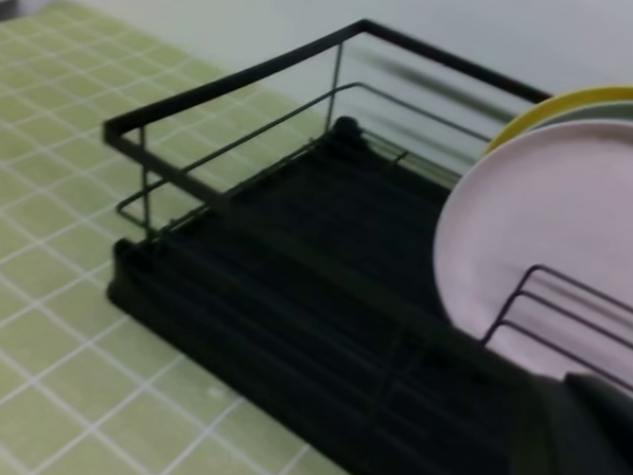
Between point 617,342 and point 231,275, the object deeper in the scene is point 231,275.
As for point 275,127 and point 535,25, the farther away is point 275,127.
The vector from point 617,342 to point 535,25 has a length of 0.259 m.
